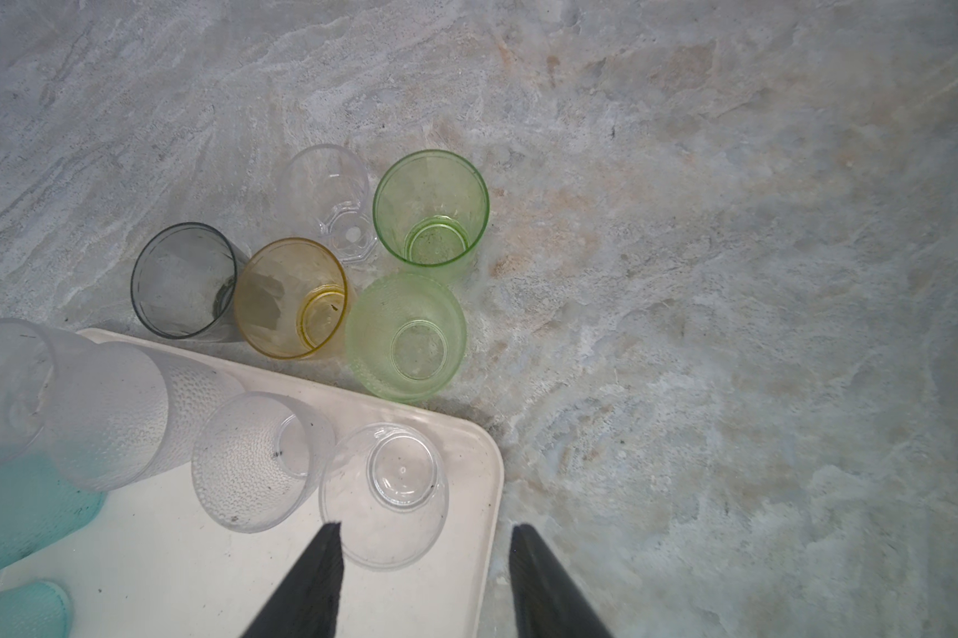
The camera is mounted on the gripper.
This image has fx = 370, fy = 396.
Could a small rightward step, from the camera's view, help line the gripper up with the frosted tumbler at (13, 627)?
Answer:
no
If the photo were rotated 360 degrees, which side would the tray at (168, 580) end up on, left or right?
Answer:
left
